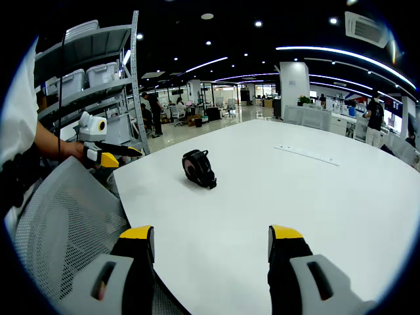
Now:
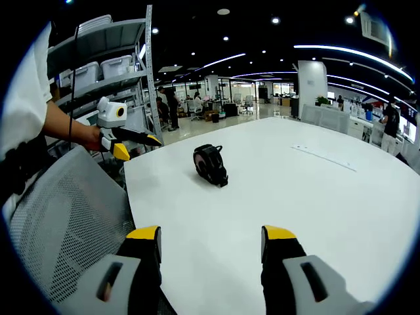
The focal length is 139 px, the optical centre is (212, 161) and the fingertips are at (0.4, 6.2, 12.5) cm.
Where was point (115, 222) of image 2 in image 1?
[112, 229]
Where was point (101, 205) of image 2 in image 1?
[97, 214]
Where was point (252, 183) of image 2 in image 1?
[240, 184]
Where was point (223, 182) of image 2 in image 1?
[212, 184]
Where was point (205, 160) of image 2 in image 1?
[194, 165]
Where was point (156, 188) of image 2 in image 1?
[148, 194]
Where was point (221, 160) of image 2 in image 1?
[209, 164]
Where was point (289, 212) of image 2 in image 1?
[278, 210]
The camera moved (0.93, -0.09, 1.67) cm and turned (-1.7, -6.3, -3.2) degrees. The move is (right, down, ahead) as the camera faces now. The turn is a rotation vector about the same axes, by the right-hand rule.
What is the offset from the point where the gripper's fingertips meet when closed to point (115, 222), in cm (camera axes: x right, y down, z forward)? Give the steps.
Match in image 1: (112, 229)
Lens distortion: too large to triangulate
Depth by eye ≈ 20.4 cm
Right of the camera ≈ -19.1 cm
Down from the camera ≈ 11.9 cm
From the fingertips = (right, down, depth) - fingertips = (-19.1, 11.9, 20.4) - (0.4, 6.2, 12.5) = (-19.5, 5.7, 7.9) cm
Would closing now pinch that exact spot? no
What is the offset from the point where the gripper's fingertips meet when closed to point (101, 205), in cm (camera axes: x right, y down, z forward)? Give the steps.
Match in image 1: (97, 214)
Lens distortion: too large to triangulate
Depth by eye ≈ 19.5 cm
Right of the camera ≈ -21.6 cm
Down from the camera ≈ 8.5 cm
From the fingertips = (right, down, depth) - fingertips = (-21.6, 8.5, 19.5) - (0.4, 6.2, 12.5) = (-22.0, 2.3, 7.0) cm
Would closing now pinch that exact spot? no
